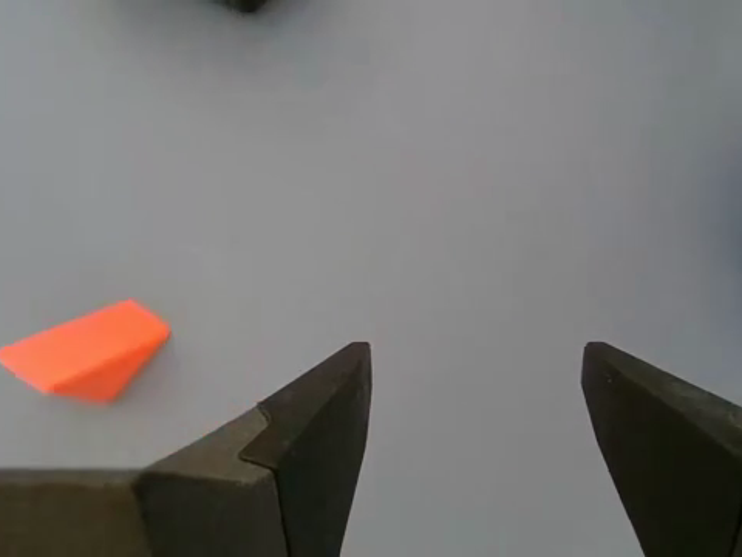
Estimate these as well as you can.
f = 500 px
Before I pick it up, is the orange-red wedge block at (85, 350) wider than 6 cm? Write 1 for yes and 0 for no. 0
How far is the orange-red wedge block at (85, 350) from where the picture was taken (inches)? 8.1
